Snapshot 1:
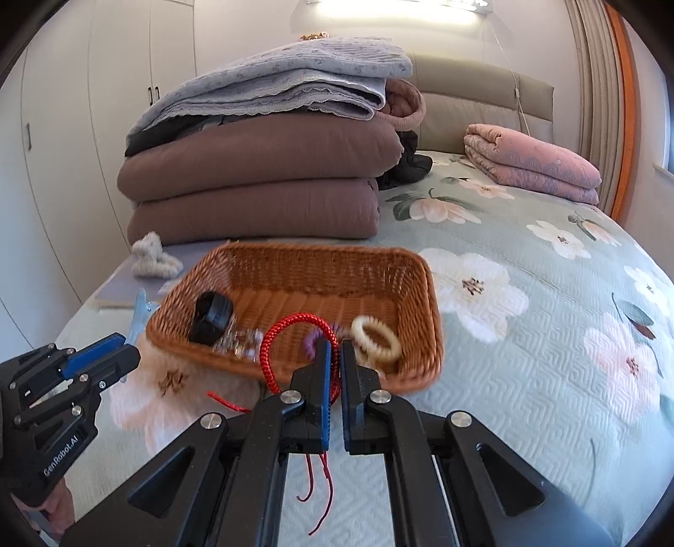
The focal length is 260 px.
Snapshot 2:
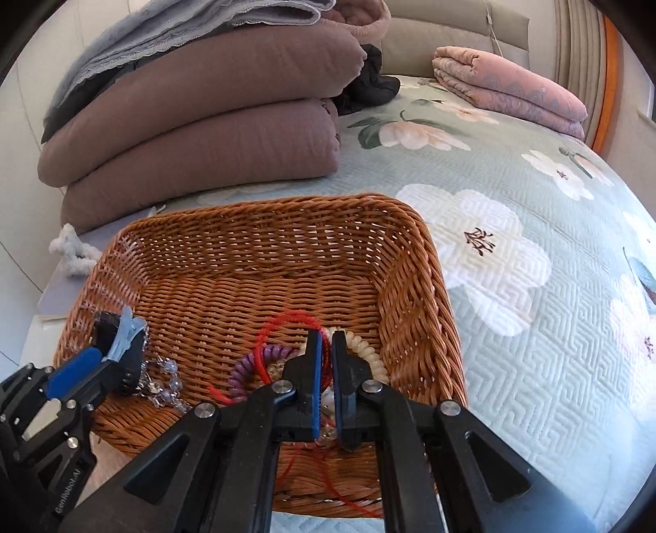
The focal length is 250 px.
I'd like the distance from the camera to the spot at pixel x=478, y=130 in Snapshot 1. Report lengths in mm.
~906 mm
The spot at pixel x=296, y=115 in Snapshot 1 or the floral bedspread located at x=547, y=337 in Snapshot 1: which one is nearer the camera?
The floral bedspread located at x=547, y=337 in Snapshot 1
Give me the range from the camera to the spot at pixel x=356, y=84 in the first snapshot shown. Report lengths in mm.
~351 mm
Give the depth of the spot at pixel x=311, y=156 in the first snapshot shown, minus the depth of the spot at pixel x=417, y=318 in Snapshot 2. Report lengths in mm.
277 mm
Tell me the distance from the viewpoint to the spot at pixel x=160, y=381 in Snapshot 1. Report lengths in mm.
~233 mm
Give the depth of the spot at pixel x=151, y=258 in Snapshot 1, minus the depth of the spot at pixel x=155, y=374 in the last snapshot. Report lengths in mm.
217 mm
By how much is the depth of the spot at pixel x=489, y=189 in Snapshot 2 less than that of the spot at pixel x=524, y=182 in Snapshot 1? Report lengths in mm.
475 mm
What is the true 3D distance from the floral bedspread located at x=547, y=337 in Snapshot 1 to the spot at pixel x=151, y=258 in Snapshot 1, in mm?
~616 mm
